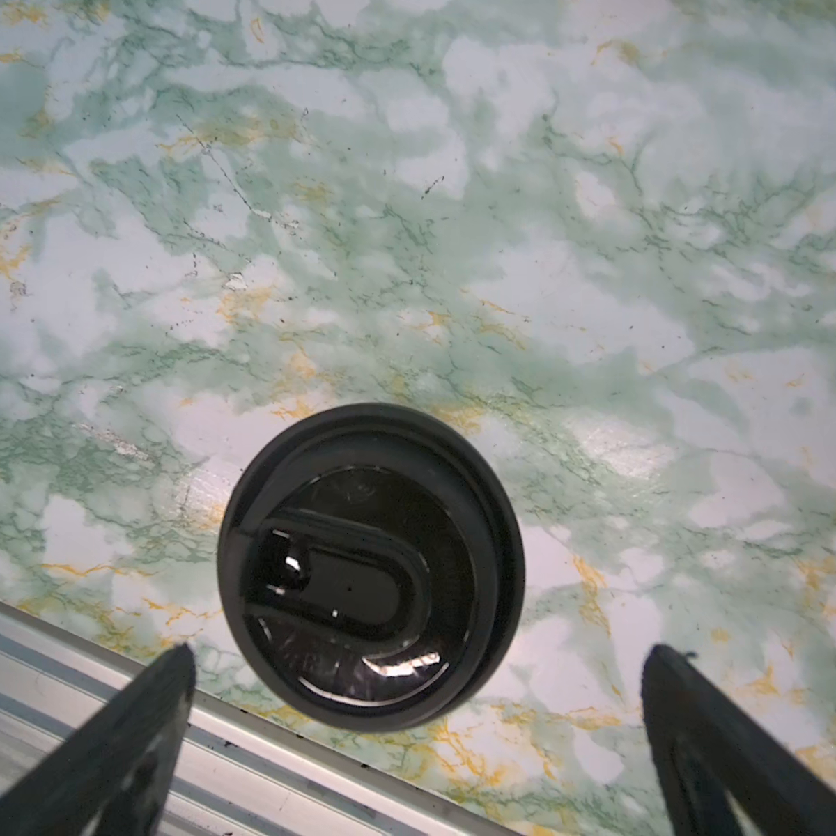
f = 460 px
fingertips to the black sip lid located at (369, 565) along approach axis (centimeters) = 3
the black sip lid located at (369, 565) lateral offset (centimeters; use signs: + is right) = -1
